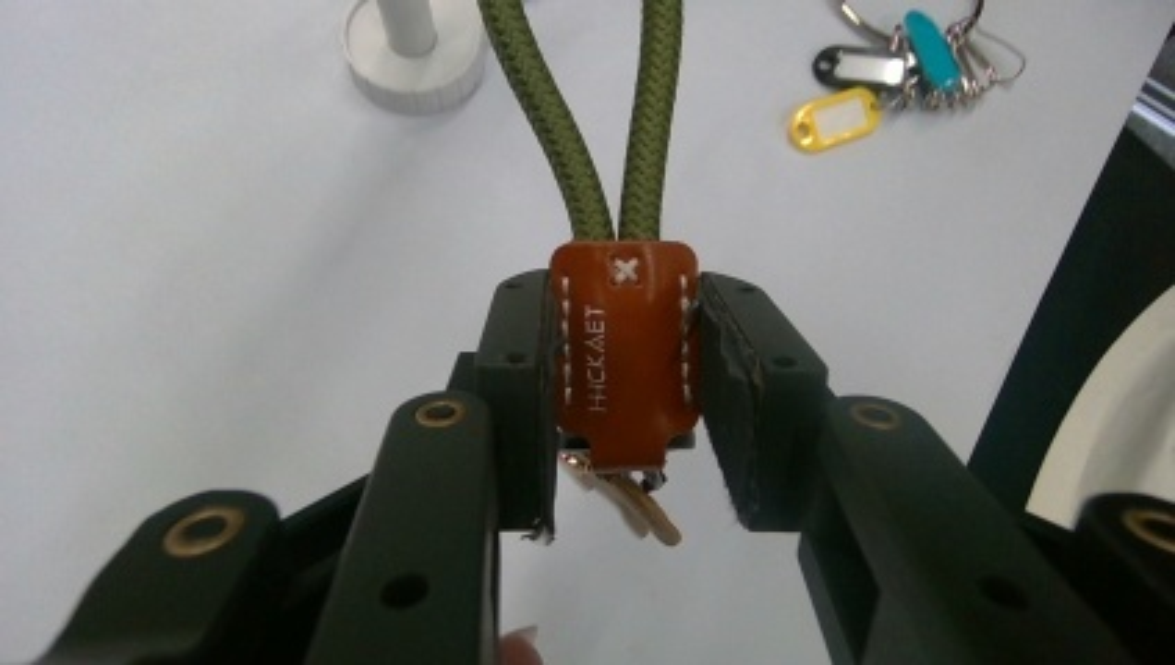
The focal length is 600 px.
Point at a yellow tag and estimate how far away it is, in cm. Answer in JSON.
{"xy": [838, 117], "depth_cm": 27.5}
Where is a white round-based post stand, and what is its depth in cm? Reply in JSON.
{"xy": [414, 40], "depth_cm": 24.5}
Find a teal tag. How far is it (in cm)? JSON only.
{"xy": [926, 42], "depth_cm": 27.7}
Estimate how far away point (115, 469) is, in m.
0.214
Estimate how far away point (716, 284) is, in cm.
10.2
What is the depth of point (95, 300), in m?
0.227
